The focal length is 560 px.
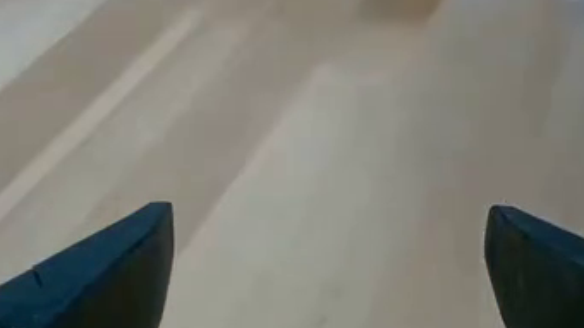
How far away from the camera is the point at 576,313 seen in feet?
0.255

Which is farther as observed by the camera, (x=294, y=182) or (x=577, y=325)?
(x=294, y=182)

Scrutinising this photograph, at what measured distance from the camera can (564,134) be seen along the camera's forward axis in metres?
0.350

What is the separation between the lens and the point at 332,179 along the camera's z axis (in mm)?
306

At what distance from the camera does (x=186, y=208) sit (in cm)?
28.5

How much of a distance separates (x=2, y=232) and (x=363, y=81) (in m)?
0.219

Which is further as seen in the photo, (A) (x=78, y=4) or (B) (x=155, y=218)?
(A) (x=78, y=4)

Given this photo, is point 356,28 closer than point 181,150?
No

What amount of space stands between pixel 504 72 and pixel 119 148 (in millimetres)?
249

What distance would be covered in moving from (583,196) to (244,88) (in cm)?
20.5

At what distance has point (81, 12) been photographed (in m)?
0.338

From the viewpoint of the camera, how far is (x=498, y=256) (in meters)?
0.097

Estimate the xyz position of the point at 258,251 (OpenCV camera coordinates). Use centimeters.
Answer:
(-1.7, 4.3, 28.0)

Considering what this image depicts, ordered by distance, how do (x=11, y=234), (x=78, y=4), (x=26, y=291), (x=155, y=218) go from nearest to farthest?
(x=26, y=291) < (x=155, y=218) < (x=11, y=234) < (x=78, y=4)

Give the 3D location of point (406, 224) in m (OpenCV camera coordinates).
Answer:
(0.060, 0.031, 0.299)

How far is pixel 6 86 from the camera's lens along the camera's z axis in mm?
303

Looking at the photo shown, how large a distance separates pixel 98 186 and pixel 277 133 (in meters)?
0.101

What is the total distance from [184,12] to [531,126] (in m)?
0.229

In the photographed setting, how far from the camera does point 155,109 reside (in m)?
0.311

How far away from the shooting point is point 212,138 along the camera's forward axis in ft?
1.011

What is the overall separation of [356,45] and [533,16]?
143 millimetres

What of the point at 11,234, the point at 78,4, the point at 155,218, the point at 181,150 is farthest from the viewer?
the point at 78,4

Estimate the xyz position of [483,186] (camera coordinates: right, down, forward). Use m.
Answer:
(0.107, 0.012, 0.320)
